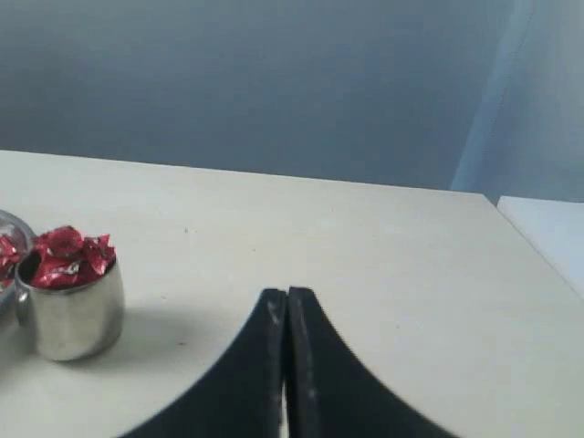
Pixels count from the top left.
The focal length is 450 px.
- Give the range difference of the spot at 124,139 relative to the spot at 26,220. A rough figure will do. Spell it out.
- Thirty centimetres.
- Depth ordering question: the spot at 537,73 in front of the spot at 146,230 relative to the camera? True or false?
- False.
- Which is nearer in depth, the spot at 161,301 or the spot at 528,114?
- The spot at 161,301.
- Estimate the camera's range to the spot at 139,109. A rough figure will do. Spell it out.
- Seventy-nine centimetres.
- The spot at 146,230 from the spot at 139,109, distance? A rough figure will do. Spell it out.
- Thirty-five centimetres.
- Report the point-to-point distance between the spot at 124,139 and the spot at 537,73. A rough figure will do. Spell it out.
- Seventy-three centimetres.
